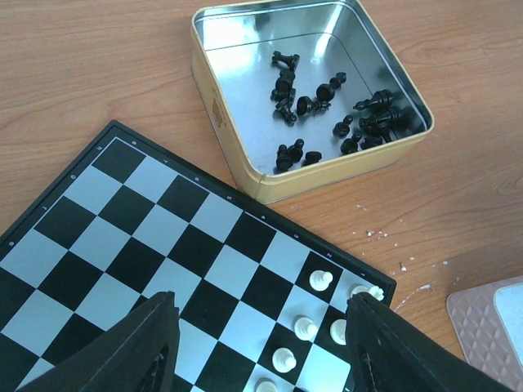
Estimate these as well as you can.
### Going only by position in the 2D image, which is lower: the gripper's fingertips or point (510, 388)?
point (510, 388)

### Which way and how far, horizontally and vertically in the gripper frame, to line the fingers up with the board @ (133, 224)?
left: 101 mm / down: 52 mm

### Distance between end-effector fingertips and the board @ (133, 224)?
approximately 183 mm

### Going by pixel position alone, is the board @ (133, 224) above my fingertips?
yes

